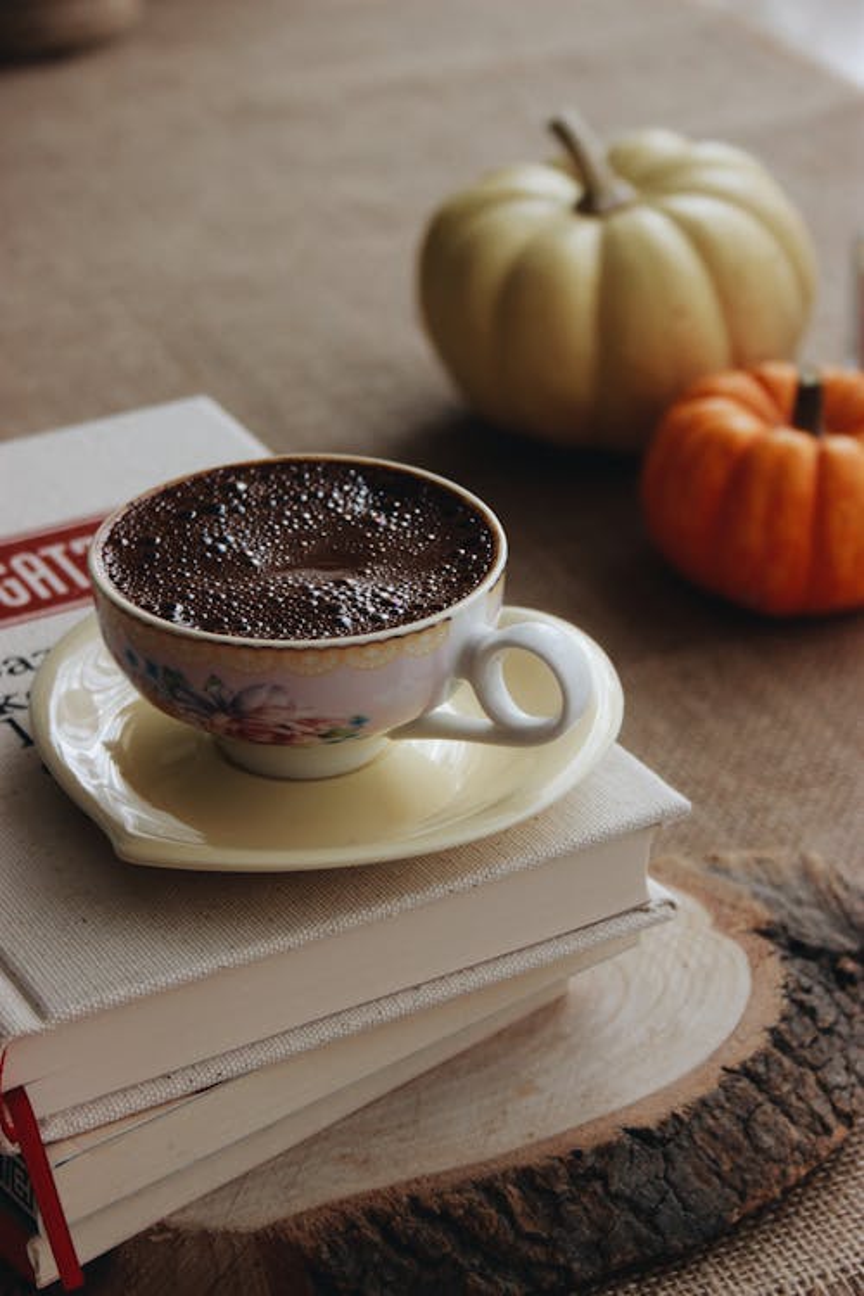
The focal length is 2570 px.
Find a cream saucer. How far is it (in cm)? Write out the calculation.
Pixel: (280, 816)
Opposite edges: (47, 764), (581, 775)
Size in the image = sqrt((581 - 47)^2 + (775 - 764)^2) = 534 px
Physical size ≈ 12.5 cm
Distance = focal length * physical size / size in the image = 2570 * 12.5 / 534 = 60.2 cm
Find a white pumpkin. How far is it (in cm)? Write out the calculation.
Pixel: (612, 282)
Opposite edges: (429, 330), (806, 234)
Size in the image = sqrt((806 - 429)^2 + (330 - 234)^2) = 389 px
Physical size ≈ 15.3 cm
Distance = focal length * physical size / size in the image = 2570 * 15.3 / 389 = 101.1 cm
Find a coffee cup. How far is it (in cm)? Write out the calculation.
Pixel: (322, 610)
Opposite edges: (90, 569), (588, 666)
Size in the image = sqrt((588 - 90)^2 + (666 - 569)^2) = 507 px
Physical size ≈ 11.5 cm
Distance = focal length * physical size / size in the image = 2570 * 11.5 / 507 = 58.3 cm
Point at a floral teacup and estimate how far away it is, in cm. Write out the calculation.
Pixel: (343, 673)
Opposite edges: (121, 669), (588, 673)
Size in the image = sqrt((588 - 121)^2 + (673 - 669)^2) = 467 px
Physical size ≈ 10.4 cm
Distance = focal length * physical size / size in the image = 2570 * 10.4 / 467 = 57.2 cm
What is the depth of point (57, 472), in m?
0.787
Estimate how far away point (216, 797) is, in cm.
59.7
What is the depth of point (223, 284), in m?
1.234
